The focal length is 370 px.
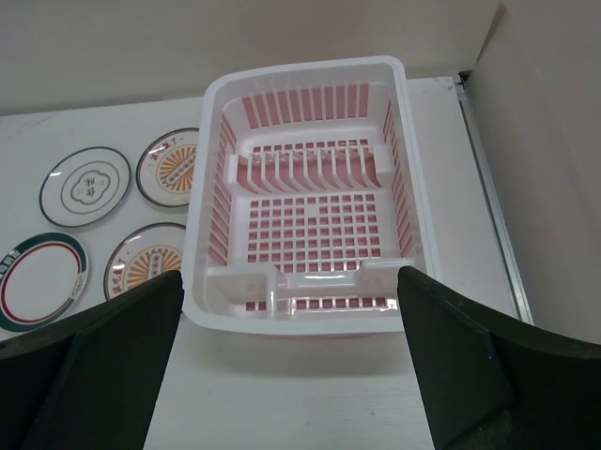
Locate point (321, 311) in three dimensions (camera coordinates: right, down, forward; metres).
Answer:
(0.029, 0.127, 0.559)

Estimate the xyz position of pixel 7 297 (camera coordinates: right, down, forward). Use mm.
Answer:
(-507, 120, 629)

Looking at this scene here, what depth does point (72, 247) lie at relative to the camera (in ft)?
2.152

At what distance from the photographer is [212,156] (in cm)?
55.2

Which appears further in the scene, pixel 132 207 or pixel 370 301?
pixel 132 207

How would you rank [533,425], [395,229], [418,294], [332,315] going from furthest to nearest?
[395,229] > [332,315] > [418,294] > [533,425]

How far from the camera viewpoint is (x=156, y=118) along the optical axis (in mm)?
775

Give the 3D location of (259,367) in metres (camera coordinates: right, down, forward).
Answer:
(-0.063, 0.206, 0.547)

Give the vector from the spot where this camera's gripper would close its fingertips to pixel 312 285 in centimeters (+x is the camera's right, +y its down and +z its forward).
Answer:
(2.0, 6.6, 39.7)

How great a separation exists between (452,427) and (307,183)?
57.2 cm

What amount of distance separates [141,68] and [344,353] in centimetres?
65.8

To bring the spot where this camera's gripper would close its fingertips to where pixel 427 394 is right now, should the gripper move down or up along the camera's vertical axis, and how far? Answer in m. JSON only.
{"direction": "down", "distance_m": 0.033}

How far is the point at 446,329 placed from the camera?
9.7 centimetres

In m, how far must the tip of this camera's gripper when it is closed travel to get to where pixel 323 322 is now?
0.281

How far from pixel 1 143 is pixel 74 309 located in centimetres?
45.4

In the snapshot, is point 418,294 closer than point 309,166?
Yes

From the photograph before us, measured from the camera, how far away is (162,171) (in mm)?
711

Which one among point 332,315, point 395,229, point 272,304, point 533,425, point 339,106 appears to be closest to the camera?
point 533,425

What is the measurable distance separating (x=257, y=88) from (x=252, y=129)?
94 mm

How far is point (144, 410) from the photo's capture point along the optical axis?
4.40 inches

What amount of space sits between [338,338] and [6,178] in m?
0.735

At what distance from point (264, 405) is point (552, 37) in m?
0.650

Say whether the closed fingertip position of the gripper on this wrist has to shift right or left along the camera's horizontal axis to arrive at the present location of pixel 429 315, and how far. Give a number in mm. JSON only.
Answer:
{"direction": "right", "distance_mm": 43}

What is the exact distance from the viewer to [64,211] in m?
0.697

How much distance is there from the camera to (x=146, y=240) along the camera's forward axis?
2.138 feet

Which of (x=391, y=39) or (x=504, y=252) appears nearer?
(x=504, y=252)

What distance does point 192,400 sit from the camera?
0.536 metres
